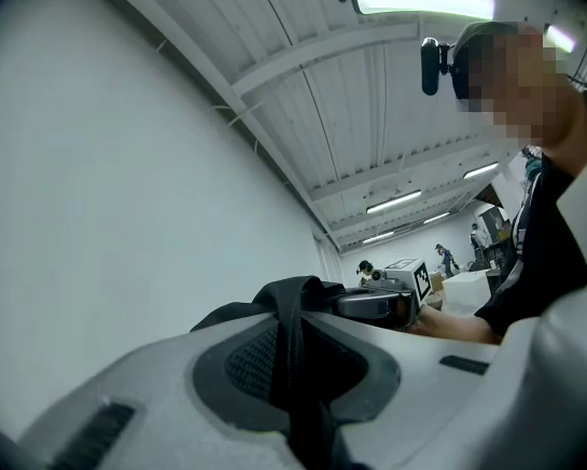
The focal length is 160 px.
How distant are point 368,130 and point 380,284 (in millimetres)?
2004

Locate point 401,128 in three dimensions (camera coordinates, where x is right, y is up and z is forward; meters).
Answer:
(1.343, 1.313, 1.604)

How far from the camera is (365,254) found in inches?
194.51

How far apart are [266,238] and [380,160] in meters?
2.127

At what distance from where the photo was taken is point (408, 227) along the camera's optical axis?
4451mm

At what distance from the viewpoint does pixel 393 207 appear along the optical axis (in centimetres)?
361.6

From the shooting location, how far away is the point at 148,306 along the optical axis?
1.064ft

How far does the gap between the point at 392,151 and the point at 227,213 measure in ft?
7.819

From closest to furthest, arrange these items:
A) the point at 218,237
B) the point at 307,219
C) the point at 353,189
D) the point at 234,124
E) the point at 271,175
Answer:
the point at 218,237 → the point at 234,124 → the point at 271,175 → the point at 353,189 → the point at 307,219

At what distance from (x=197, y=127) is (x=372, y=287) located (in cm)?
109.4

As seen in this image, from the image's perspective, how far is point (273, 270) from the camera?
1.083m

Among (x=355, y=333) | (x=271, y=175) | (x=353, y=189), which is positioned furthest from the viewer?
(x=353, y=189)

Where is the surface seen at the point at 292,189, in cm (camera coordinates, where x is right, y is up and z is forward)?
(-1.5, 68.6, 238.1)

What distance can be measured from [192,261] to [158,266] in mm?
131

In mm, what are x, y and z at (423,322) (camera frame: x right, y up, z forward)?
(243, -164, 237)

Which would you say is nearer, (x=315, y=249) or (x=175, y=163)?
(x=175, y=163)

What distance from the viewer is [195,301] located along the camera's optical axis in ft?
1.556

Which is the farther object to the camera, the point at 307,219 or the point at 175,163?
the point at 307,219

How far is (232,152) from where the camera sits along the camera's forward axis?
105.5 cm

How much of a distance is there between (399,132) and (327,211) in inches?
80.74

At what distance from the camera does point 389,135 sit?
170.4 centimetres

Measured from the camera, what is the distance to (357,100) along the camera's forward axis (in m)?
1.250

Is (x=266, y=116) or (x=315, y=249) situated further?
(x=315, y=249)
